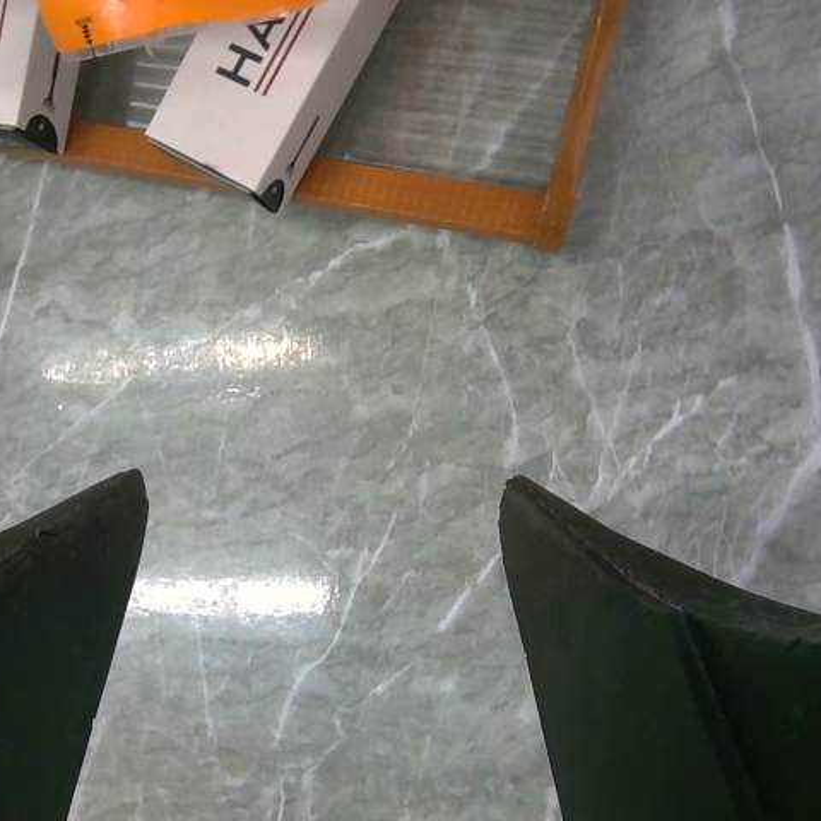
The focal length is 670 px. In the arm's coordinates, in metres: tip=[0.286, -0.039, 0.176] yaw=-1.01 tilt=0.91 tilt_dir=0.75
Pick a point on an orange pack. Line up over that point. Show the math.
Orange pack: pixel (86, 26)
Where the gripper would land: (420, 450)
Offset right in the picture ~ -0.046 m
Offset up in the picture ~ 0.100 m
Picture right, in the arm's axes = (cos(yaw), sin(yaw)) = (cos(-1.01), sin(-1.01)) = (0.532, -0.847)
Picture up, in the arm's axes = (-sin(yaw), cos(yaw)) = (0.847, 0.532)
Move = offset right * picture right + offset up * picture up = -0.046 * (0.532, -0.847) + 0.100 * (0.847, 0.532) = (0.060, 0.092) m
Goal = tip + move = (0.286, -0.039) + (0.060, 0.092) = (0.346, 0.053) m
Length of the move = sqrt(0.060**2 + 0.092**2) = 0.110 m
Lined up to begin with (within 0.02 m)? 0.110 >= 0.02, so no
